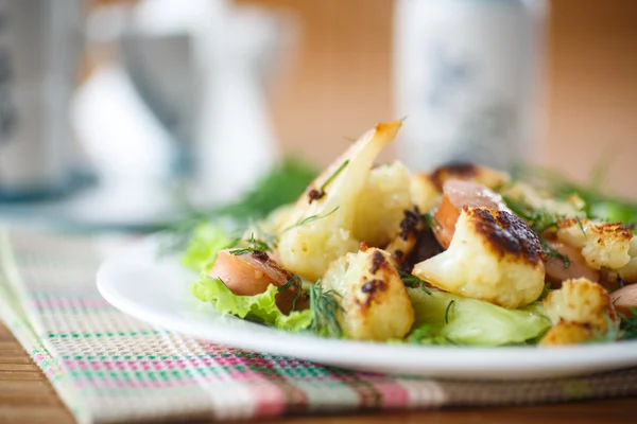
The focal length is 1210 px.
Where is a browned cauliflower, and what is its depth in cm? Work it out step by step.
Location: (331, 208)
Edge pixels: (293, 271), (384, 123)
Size in the image = sqrt((384 - 293)^2 + (271 - 123)^2) = 174 px
Real size ≈ 5.8 cm
Distance = focal length * real size / size in the image = 1210 * 5.8 / 174 = 40.3 cm
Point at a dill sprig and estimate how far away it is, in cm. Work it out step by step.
Location: (311, 218)
Edge pixels: (282, 231), (339, 207)
Size in the image = sqrt((339 - 282)^2 + (231 - 207)^2) = 62 px
Real size ≈ 2.0 cm
Distance = focal length * real size / size in the image = 1210 * 2.0 / 62 = 39.0 cm
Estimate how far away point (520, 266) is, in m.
0.358
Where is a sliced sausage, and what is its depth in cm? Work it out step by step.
Location: (457, 202)
Edge pixels: (432, 228), (485, 187)
Size in the image = sqrt((485 - 432)^2 + (228 - 187)^2) = 67 px
Real size ≈ 2.2 cm
Distance = focal length * real size / size in the image = 1210 * 2.2 / 67 = 39.7 cm
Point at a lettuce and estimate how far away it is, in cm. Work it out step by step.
Location: (471, 321)
Edge pixels: (415, 316), (548, 328)
Size in the image = sqrt((548 - 415)^2 + (328 - 316)^2) = 134 px
Real size ≈ 3.9 cm
Distance = focal length * real size / size in the image = 1210 * 3.9 / 134 = 35.2 cm
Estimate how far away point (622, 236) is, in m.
0.381
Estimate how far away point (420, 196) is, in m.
0.437
